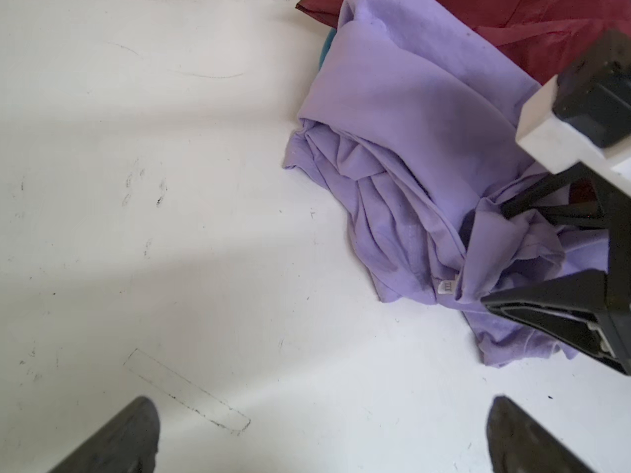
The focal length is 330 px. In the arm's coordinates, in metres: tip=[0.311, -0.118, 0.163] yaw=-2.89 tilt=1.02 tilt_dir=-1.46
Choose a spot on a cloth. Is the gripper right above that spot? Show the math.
Cloth: pixel (410, 112)
Where the gripper would land: (269, 428)
Error right in the picture ≈ 0.083 m
Error up in the picture ≈ 0.193 m
Picture right, in the arm's axes = (cos(yaw), sin(yaw)) = (cos(-2.89), sin(-2.89)) = (-0.969, -0.249)
Picture up, in the arm's axes = (-sin(yaw), cos(yaw)) = (0.249, -0.969)
Move = error right × picture right + error up × picture up = 0.083 × (-0.969, -0.249) + 0.193 × (0.249, -0.969) = (-0.032, -0.208) m
Goal = tip + move = (0.311, -0.118) + (-0.032, -0.208) = (0.279, -0.326) m
Length of the move = √((-0.032)² + (-0.208)²) = 0.210 m
Lined up (within 0.02 m)? 0.210 ≥ 0.02, so no
